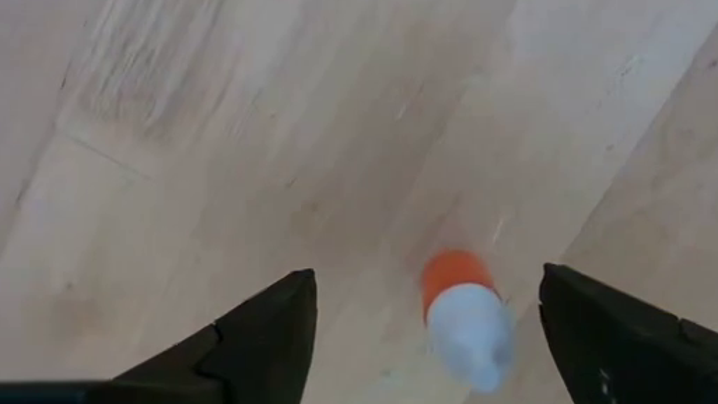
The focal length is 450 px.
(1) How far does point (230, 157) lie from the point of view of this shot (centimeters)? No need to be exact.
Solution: 13 centimetres
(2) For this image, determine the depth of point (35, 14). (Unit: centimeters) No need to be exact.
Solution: 12 centimetres
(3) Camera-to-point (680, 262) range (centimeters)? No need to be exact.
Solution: 12 centimetres
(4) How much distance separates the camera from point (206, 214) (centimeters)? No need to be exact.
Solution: 13 centimetres
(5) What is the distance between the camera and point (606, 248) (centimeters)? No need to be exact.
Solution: 12 centimetres
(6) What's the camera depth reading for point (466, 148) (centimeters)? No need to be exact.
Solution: 12 centimetres
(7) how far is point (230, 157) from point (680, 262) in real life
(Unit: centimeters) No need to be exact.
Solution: 13 centimetres
